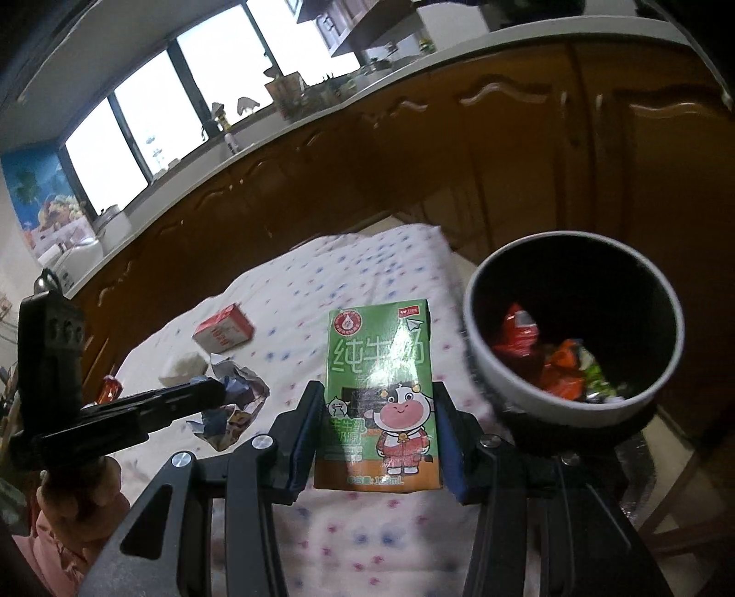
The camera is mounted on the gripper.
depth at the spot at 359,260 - 404 mm.
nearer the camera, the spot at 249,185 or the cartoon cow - The cartoon cow.
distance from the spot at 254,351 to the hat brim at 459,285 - Not in the image.
